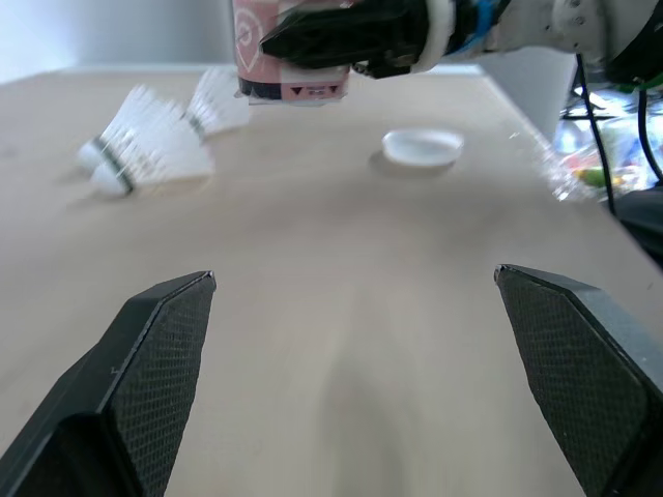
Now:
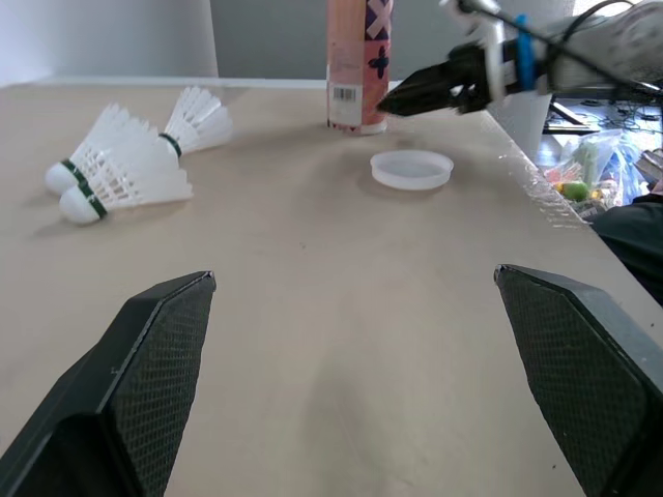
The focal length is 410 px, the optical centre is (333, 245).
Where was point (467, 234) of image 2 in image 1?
[474, 208]
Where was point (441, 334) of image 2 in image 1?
[444, 295]
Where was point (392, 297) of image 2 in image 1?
[399, 263]
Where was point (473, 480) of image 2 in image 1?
[465, 415]
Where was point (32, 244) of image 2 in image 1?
[68, 216]
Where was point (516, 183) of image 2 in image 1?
[525, 162]
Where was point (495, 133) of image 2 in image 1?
[505, 110]
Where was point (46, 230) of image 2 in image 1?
[79, 203]
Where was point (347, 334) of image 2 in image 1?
[356, 294]
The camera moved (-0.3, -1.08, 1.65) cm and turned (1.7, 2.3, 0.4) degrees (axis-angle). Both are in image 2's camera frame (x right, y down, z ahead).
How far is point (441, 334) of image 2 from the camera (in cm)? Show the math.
Same point in image 1: (444, 295)
Lens distortion: small
Corrected for the turn = (444, 295) rotated by (-1.7, -2.3, -0.4) degrees = (427, 306)
Shift in y = 306 - 334 = -28 px
Pixels from centre = 306 - 245 = 61 px
Depth = (focal length × move down - pixels from centre × move ahead) / shift = (410 × (-1.08) - 61 × 1.65) / (-28) = (-442.8 - 100.65) / (-28) = -543.45 / (-28) = 19.4 cm
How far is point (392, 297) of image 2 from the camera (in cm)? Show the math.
Same point in image 1: (399, 263)
Lens distortion: small
Corrected for the turn = (399, 263) rotated by (-1.7, -2.3, -0.4) degrees = (382, 275)
Shift in y = 275 - 297 = -22 px
Pixels from centre = 275 - 245 = 30 px
Depth = (focal length × move down - pixels from centre × move ahead) / shift = (410 × (-1.08) - 30 × 1.65) / (-22) = (-442.8 - 49.5) / (-22) = -492.3 / (-22) = 22.4 cm
